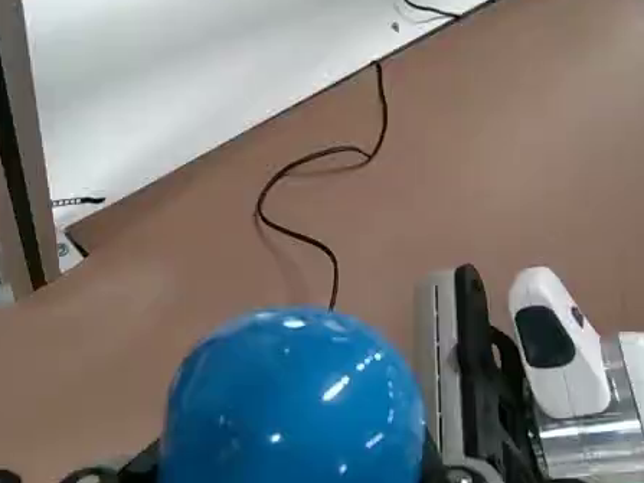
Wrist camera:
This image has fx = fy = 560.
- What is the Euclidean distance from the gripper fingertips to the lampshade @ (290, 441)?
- approximately 6 cm
